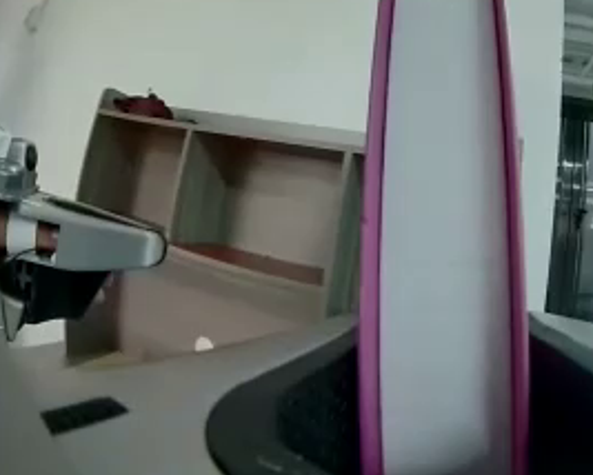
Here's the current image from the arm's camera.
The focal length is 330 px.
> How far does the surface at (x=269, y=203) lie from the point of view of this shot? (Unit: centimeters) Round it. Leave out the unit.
71
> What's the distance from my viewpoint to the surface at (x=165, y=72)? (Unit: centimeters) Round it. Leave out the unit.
87
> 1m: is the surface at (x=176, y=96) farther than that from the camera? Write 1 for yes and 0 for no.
0
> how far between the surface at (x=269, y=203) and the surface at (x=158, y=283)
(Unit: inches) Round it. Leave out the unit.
14
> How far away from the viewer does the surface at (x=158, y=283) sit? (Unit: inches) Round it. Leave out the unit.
34
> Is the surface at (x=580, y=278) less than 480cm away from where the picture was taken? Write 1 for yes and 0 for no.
1
